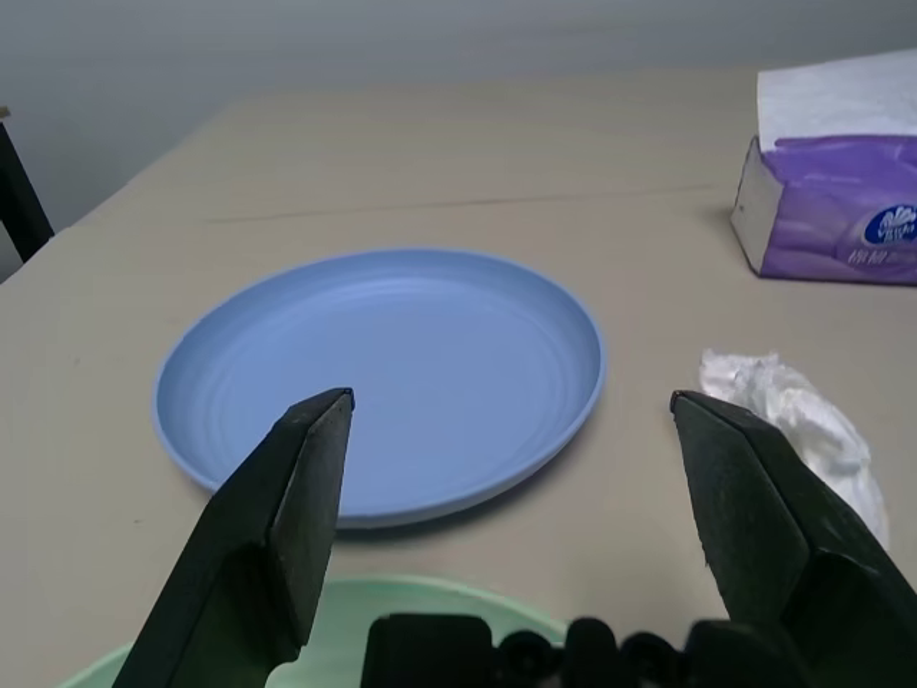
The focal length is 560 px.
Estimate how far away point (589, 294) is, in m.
0.33
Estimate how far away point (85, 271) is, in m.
0.39
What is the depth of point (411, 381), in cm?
25.8
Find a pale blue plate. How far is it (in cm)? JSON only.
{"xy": [380, 380], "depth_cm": 26.1}
